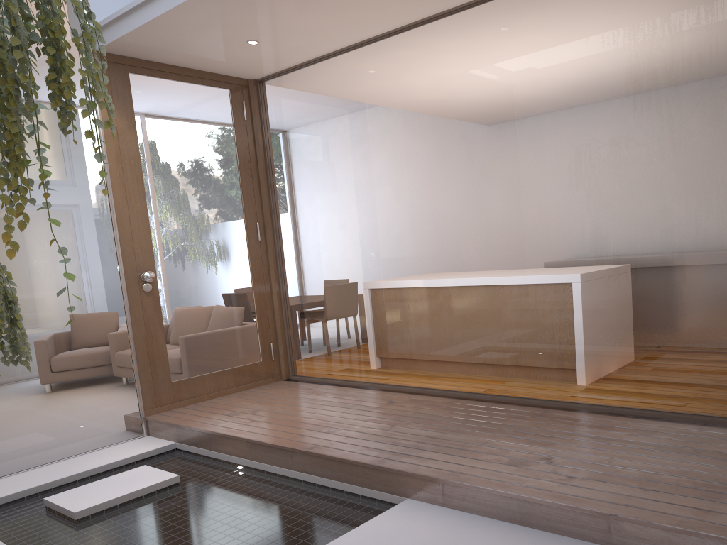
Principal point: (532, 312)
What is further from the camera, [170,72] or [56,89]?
[170,72]

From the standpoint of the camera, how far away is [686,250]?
3072 mm

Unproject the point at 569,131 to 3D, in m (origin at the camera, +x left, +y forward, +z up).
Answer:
(-0.19, 3.34, 1.01)

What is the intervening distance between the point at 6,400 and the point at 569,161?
3.59 metres

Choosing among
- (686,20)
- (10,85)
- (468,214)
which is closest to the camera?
(10,85)

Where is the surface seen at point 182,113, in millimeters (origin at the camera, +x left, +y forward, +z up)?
(2576, 4361, 1454)

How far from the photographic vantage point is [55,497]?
317 cm

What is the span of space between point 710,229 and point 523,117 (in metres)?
1.30

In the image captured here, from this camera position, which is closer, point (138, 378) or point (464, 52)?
point (464, 52)

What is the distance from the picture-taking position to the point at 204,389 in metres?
4.52

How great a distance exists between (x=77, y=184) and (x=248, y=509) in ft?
8.28

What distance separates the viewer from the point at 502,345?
150 inches

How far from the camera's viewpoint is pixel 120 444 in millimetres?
4040

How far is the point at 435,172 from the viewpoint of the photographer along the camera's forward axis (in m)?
3.92

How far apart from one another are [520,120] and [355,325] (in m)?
2.04

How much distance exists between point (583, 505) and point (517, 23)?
2678 millimetres

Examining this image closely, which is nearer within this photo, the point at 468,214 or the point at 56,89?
the point at 56,89

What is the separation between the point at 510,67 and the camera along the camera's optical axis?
3495 mm

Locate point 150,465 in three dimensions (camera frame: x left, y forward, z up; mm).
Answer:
(2360, 3722, -950)

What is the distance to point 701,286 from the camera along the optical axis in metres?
3.05

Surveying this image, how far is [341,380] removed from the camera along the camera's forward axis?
15.5ft

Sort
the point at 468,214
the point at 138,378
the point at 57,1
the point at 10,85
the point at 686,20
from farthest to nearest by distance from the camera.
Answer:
the point at 138,378 → the point at 468,214 → the point at 686,20 → the point at 57,1 → the point at 10,85

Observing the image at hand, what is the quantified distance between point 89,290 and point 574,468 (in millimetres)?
3437
